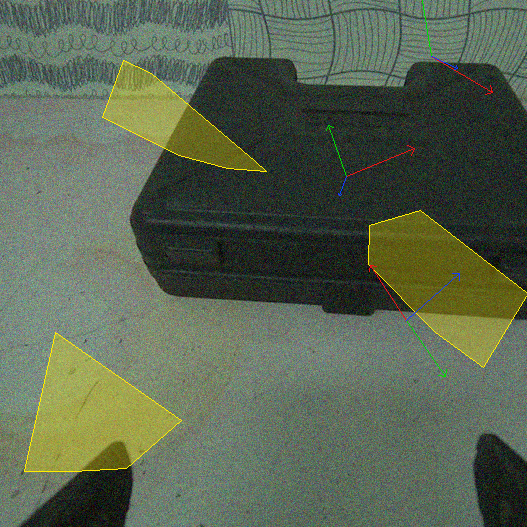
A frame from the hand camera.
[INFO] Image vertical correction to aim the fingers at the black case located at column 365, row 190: up
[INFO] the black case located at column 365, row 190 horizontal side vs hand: right
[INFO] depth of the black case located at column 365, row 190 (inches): 7
